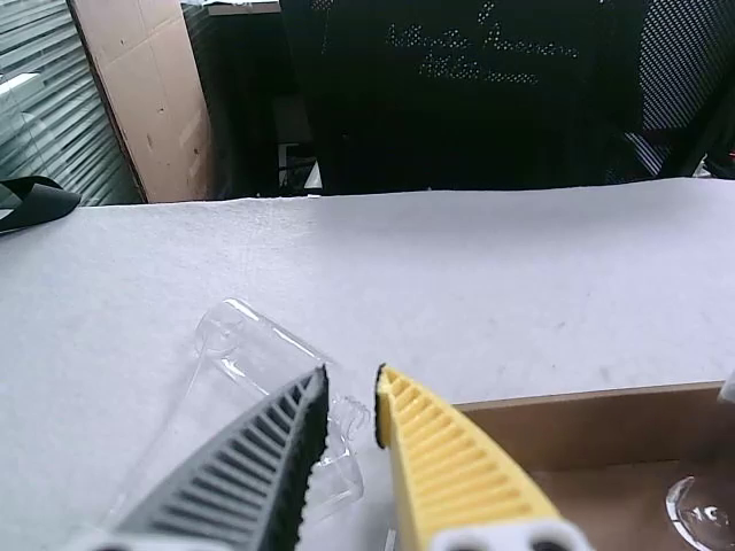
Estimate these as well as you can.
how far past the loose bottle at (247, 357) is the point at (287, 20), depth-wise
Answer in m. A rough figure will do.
0.14
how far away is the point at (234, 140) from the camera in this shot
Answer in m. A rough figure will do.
1.34
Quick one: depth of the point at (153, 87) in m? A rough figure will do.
0.93
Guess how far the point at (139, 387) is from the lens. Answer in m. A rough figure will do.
0.30
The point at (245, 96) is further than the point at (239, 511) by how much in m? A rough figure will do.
1.34
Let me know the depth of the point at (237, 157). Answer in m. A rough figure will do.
1.35
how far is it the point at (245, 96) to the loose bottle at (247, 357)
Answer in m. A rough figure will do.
1.26
